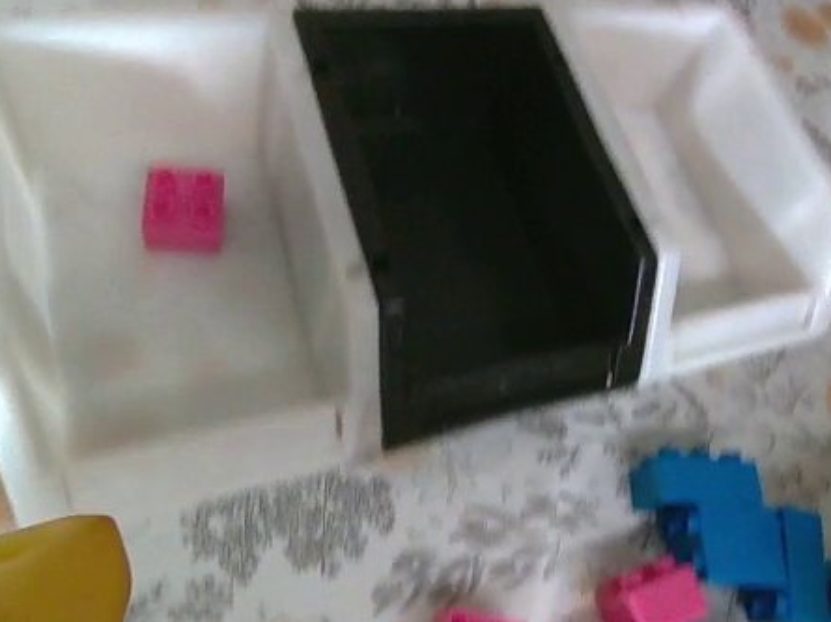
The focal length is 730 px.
Prompt: Someone facing the camera is told to glance toward the magenta brick @ 182,198. With 12 o'clock straight ahead, should they glance nearer 9 o'clock or 3 o'clock?
[a] 3 o'clock
[b] 9 o'clock
Response: a

Prompt: Sweeping left in the camera image, does the gripper travel toward or away from the magenta brick @ 182,198?
[a] toward
[b] away from
Response: a

